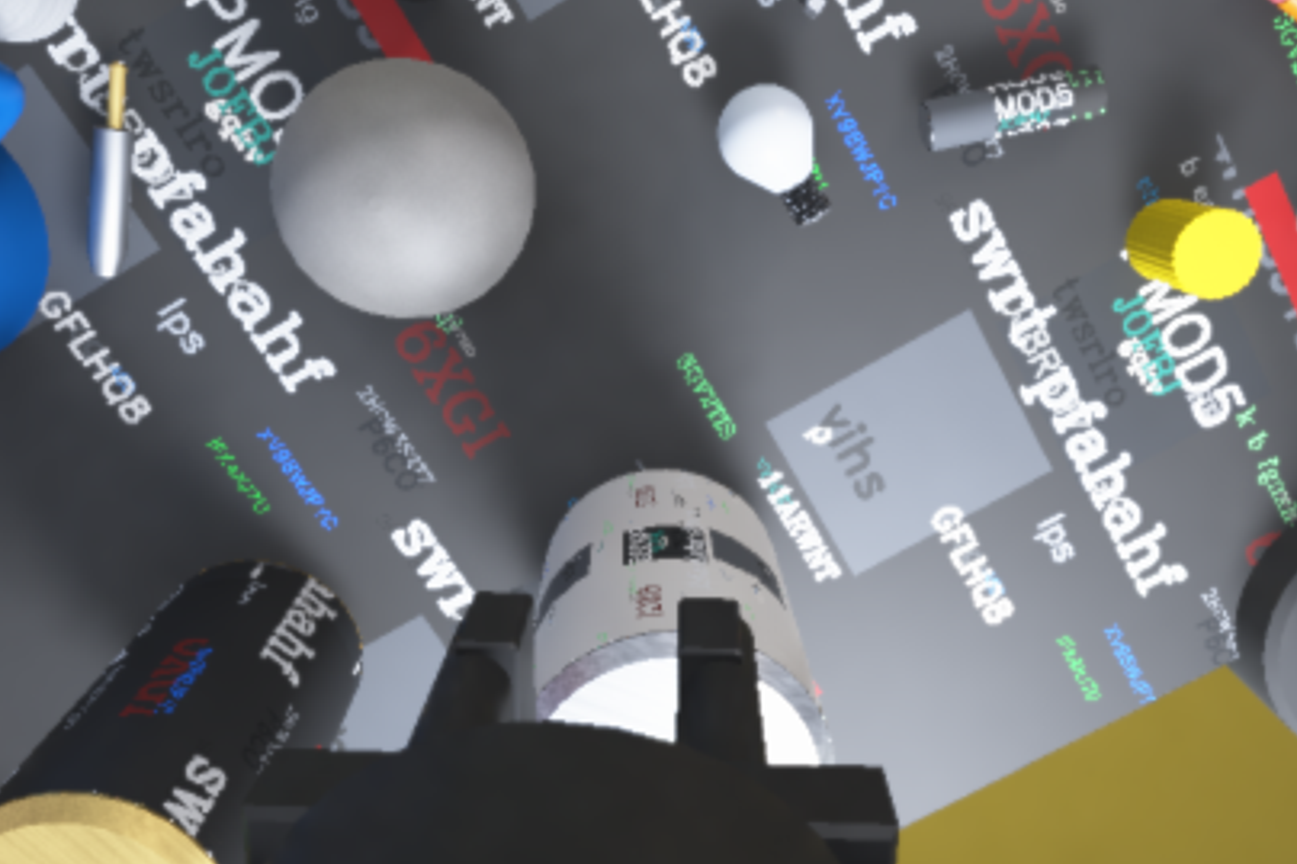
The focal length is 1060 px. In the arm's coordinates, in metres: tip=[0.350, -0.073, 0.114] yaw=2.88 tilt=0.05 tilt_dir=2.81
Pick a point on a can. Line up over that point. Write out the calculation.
Can: at (634, 595)
Spot straight below the gripper: (618, 370)
Gap right in the picture: about 0.004 m
Gap up in the picture: about -0.032 m
Picture right, in the arm's axes = (cos(yaw), sin(yaw)) = (cos(2.88), sin(2.88)) = (-0.966, 0.259)
Picture up, in the arm's axes = (-sin(yaw), cos(yaw)) = (-0.259, -0.966)
Move = gap right * picture right + gap up * picture up = 0.004 * (-0.966, 0.259) + (-0.032) * (-0.259, -0.966) = (0.004, 0.032) m
Goal = tip + move = (0.350, -0.073) + (0.004, 0.032) = (0.354, -0.041) m
Length of the move = sqrt(0.004^2 + 0.032^2) = 0.032 m
Lined up before the move (within 0.02 m)? 0.032 >= 0.02, so no
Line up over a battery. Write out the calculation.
Battery: at (1012, 107)
Spot straight below the gripper: (618, 370)
Gap right in the picture: about 0.109 m
Gap up in the picture: about 0.082 m
Picture right, in the arm's axes = (cos(yaw), sin(yaw)) = (cos(2.88), sin(2.88)) = (-0.966, 0.259)
Picture up, in the arm's axes = (-sin(yaw), cos(yaw)) = (-0.259, -0.966)
Move = gap right * picture right + gap up * picture up = 0.109 * (-0.966, 0.259) + 0.082 * (-0.259, -0.966) = (-0.127, -0.051) m
Goal = tip + move = (0.350, -0.073) + (-0.127, -0.051) = (0.223, -0.124) m
Length of the move = sqrt((-0.127)^2 + (-0.051)^2) = 0.137 m
Lined up before the move (within 0.02 m)? 0.137 >= 0.02, so no
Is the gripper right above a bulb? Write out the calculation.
Bulb: at (775, 149)
Spot straight below the gripper: (618, 370)
Gap right in the picture: about 0.042 m
Gap up in the picture: about 0.069 m
Picture right, in the arm's axes = (cos(yaw), sin(yaw)) = (cos(2.88), sin(2.88)) = (-0.966, 0.259)
Picture up, in the arm's axes = (-sin(yaw), cos(yaw)) = (-0.259, -0.966)
Move = gap right * picture right + gap up * picture up = 0.042 * (-0.966, 0.259) + 0.069 * (-0.259, -0.966) = (-0.058, -0.056) m
Goal = tip + move = (0.350, -0.073) + (-0.058, -0.056) = (0.292, -0.129) m
Length of the move = sqrt((-0.058)^2 + (-0.056)^2) = 0.081 m
Lined up (within 0.02 m)? 0.081 >= 0.02, so no
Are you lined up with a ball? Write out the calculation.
Ball: at (402, 187)
Spot straight below the gripper: (618, 370)
Gap right in the picture: about -0.050 m
Gap up in the picture: about 0.061 m
Picture right, in the arm's axes = (cos(yaw), sin(yaw)) = (cos(2.88), sin(2.88)) = (-0.966, 0.259)
Picture up, in the arm's axes = (-sin(yaw), cos(yaw)) = (-0.259, -0.966)
Move = gap right * picture right + gap up * picture up = -0.050 * (-0.966, 0.259) + 0.061 * (-0.259, -0.966) = (0.033, -0.072) m
Goal = tip + move = (0.350, -0.073) + (0.033, -0.072) = (0.383, -0.145) m
Length of the move = sqrt(0.033^2 + (-0.072)^2) = 0.079 m
Lined up (within 0.02 m)? 0.079 >= 0.02, so no
